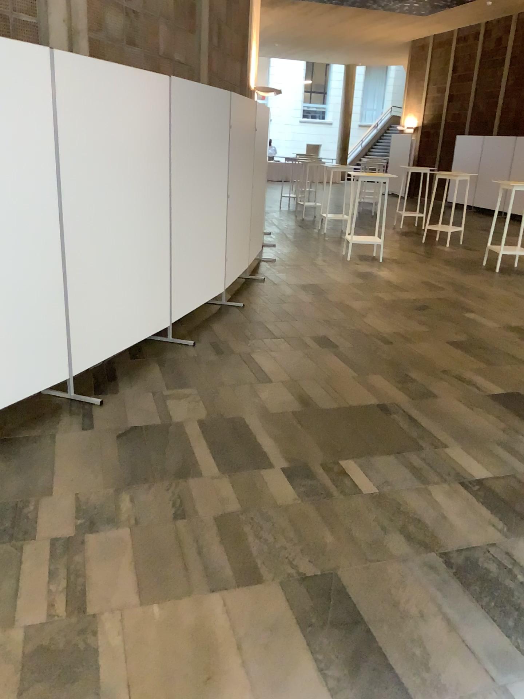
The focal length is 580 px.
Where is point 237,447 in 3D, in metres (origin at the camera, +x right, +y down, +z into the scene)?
(-0.14, 0.54, 3.11)

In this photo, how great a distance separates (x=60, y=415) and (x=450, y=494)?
7.14 feet

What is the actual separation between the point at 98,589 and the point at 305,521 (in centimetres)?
90

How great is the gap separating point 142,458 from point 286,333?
7.46 feet

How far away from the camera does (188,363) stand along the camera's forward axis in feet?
13.9

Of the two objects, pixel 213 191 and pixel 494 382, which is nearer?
pixel 494 382

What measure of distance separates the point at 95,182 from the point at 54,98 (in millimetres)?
536

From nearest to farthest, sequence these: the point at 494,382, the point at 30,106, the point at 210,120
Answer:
the point at 30,106 < the point at 494,382 < the point at 210,120

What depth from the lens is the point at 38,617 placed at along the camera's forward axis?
196 centimetres

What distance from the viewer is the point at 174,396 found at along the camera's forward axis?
3.70 m

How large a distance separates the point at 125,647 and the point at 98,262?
2.33m

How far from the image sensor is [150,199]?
13.3 feet

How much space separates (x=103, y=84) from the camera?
3363mm

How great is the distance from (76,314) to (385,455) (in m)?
1.95

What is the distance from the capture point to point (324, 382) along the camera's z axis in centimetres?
403

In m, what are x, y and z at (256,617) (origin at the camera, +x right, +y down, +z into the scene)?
(-0.02, 0.93, 2.00)

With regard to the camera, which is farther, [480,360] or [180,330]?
[180,330]

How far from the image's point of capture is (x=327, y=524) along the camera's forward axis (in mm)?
2521

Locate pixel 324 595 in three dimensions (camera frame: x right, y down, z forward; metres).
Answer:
(0.22, 0.90, 2.12)

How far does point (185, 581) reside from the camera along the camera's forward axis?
7.07 feet

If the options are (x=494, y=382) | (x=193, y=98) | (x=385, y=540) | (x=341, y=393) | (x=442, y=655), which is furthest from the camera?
(x=193, y=98)

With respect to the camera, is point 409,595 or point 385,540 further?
point 385,540

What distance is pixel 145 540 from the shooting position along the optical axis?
2.36 metres
